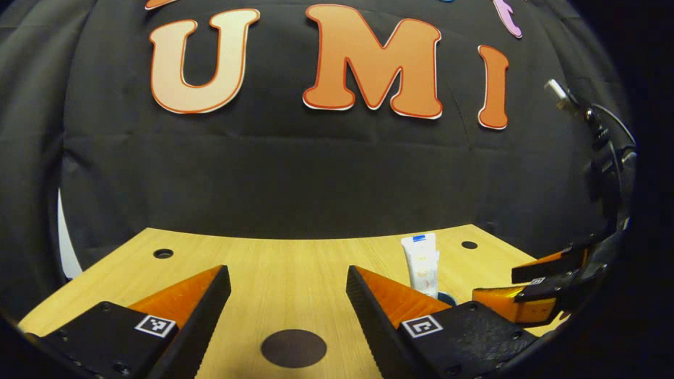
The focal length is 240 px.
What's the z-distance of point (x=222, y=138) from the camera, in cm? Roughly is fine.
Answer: 51 centimetres
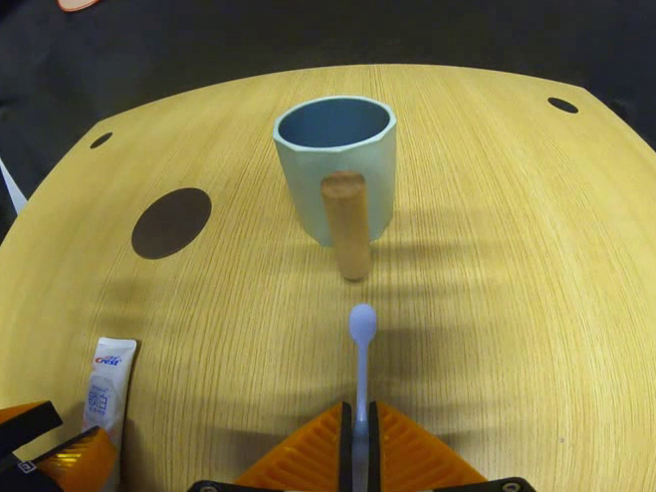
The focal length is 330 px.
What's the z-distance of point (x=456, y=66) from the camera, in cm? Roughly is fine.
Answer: 45 centimetres
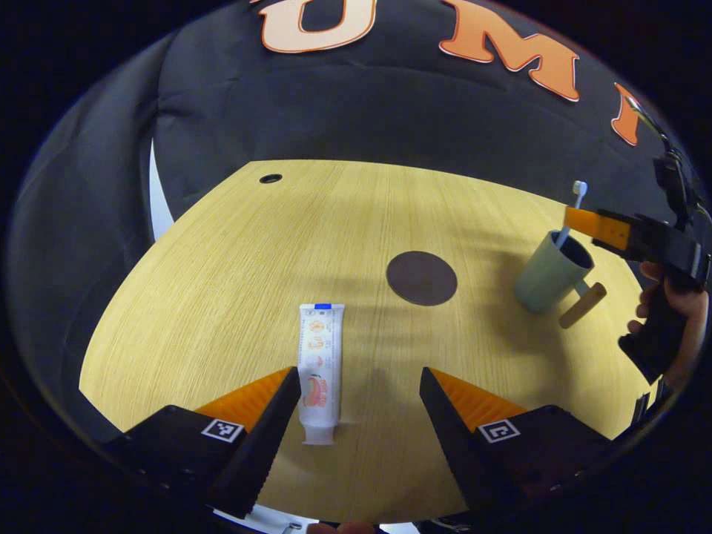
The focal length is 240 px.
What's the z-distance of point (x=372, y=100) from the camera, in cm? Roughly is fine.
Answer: 43 centimetres
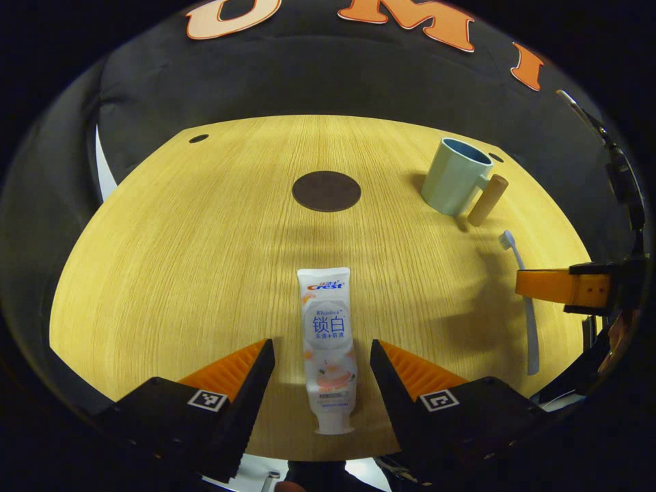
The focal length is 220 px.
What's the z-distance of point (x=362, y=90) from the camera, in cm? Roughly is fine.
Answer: 46 centimetres
